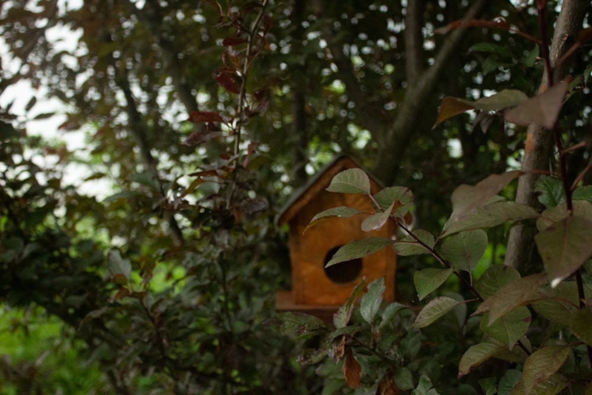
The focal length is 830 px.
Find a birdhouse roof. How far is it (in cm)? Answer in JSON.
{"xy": [317, 187], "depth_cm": 105.7}
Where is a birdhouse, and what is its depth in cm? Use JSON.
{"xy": [327, 242], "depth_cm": 111.5}
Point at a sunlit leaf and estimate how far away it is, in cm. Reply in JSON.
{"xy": [512, 296], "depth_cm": 68.0}
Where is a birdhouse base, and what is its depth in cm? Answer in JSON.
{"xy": [311, 310], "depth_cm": 106.7}
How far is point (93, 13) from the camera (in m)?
1.447
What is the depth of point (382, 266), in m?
1.114
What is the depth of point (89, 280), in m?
1.184
